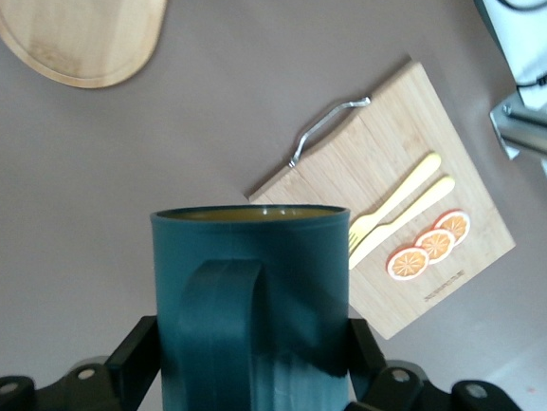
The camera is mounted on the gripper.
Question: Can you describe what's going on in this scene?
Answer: A teal mug with a yellowish inside sits between the black jaws of a gripper, above a plain grey surface. Behind it lies a wooden board with a metal handle, with a yellow fork and knife and three orange slices shown on it. Part of a round-edged wooden piece is at the top left, and some metal hardware is at the top right.

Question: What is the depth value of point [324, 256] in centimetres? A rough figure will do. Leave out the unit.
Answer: 12

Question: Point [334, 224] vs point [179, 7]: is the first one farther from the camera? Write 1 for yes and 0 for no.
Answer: 0

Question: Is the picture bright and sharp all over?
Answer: No, the lighting is rather dim and soft, though the main objects are clear enough to make out.

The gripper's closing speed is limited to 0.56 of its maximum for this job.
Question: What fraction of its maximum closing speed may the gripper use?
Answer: 0.56 of its maximum

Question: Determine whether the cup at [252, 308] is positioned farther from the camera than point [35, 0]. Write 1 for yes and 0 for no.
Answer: 0

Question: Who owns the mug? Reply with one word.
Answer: Unknown

